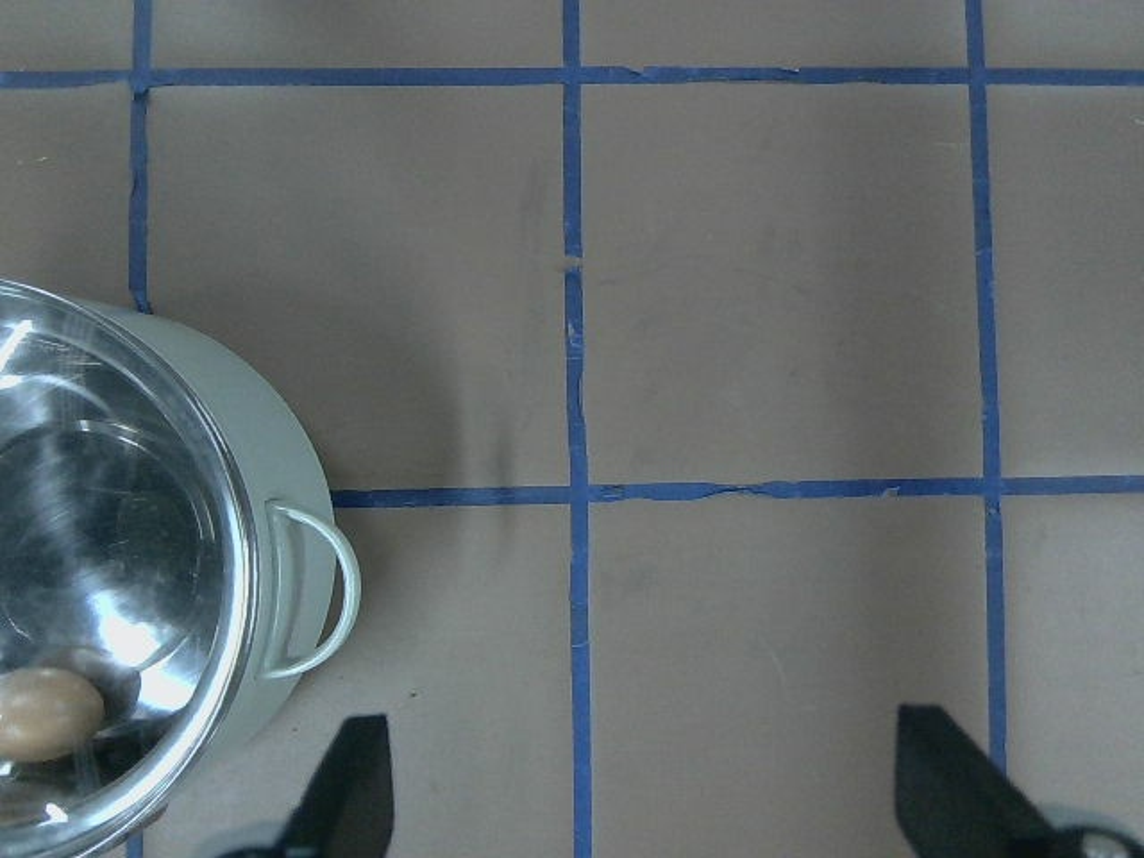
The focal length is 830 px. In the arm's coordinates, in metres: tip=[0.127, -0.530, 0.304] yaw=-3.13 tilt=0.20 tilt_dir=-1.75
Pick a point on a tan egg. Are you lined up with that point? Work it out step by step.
Tan egg: at (49, 706)
Going straight down, the gripper lands at: (580, 581)
Offset right in the image: about -0.248 m
Offset up in the image: about -0.044 m
Image right, in the arm's axes = (cos(yaw), sin(yaw)) = (cos(-3.13), sin(-3.13)) = (-1.000, -0.012)
Image up, in the arm's axes = (-sin(yaw), cos(yaw)) = (0.012, -1.000)
Move = offset right * image right + offset up * image up = -0.248 * (-1.000, -0.012) + (-0.044) * (0.012, -1.000) = (0.247, 0.047) m
Goal = tip + move = (0.127, -0.530) + (0.247, 0.047) = (0.374, -0.483) m
Length of the move = sqrt(0.247^2 + 0.047^2) = 0.251 m
Lined up (within 0.02 m)? 0.251 >= 0.02, so no
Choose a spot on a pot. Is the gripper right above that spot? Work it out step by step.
Pot: at (172, 546)
Going straight down, the gripper lands at: (580, 581)
Offset right in the image: about -0.205 m
Offset up in the image: about 0.026 m
Image right, in the arm's axes = (cos(yaw), sin(yaw)) = (cos(-3.13), sin(-3.13)) = (-1.000, -0.012)
Image up, in the arm's axes = (-sin(yaw), cos(yaw)) = (0.012, -1.000)
Move = offset right * image right + offset up * image up = -0.205 * (-1.000, -0.012) + 0.026 * (0.012, -1.000) = (0.205, -0.024) m
Goal = tip + move = (0.127, -0.530) + (0.205, -0.024) = (0.332, -0.554) m
Length of the move = sqrt(0.205^2 + (-0.024)^2) = 0.206 m
Lined up (within 0.02 m)? 0.206 >= 0.02, so no
